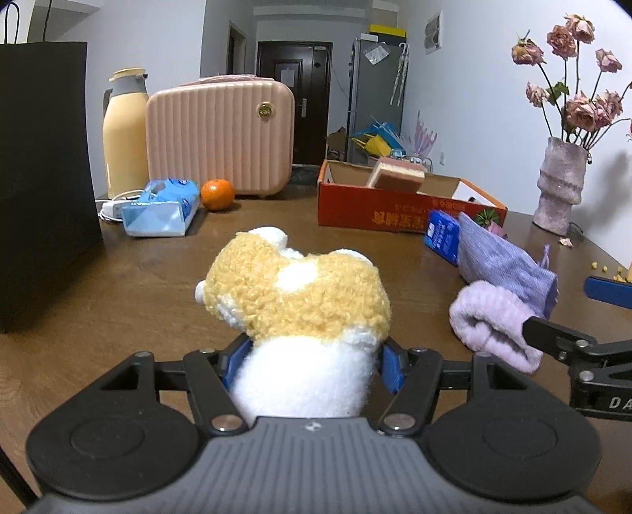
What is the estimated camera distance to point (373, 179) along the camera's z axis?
0.433m

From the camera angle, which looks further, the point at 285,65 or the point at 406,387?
the point at 285,65

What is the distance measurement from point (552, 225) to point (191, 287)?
0.801 metres

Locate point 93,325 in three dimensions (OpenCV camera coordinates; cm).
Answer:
(-22.2, 6.1, 23.0)

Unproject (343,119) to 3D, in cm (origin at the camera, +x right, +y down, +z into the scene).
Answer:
(47.0, -235.6, 442.4)

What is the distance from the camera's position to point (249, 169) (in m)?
0.547

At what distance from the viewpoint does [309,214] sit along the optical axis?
0.516m

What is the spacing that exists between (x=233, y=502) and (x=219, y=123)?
579 mm

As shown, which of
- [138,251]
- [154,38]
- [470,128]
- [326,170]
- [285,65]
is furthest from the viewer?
[285,65]

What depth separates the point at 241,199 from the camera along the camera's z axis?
22.81 inches

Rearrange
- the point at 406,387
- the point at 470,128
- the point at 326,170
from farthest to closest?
the point at 470,128
the point at 326,170
the point at 406,387

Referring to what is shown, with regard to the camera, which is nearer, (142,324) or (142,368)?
(142,368)

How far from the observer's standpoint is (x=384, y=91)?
2.650 meters

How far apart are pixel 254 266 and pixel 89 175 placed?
405 millimetres

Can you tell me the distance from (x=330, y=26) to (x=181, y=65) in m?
2.841

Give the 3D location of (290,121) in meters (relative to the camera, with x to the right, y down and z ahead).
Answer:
(-0.046, -0.273, 0.520)

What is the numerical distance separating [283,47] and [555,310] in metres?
5.035

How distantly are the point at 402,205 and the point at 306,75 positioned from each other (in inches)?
183.34

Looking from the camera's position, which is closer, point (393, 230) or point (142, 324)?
point (142, 324)

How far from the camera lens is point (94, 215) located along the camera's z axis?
1.226ft

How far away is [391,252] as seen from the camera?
405 millimetres

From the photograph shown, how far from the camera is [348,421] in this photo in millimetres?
61

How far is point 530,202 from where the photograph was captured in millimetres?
935
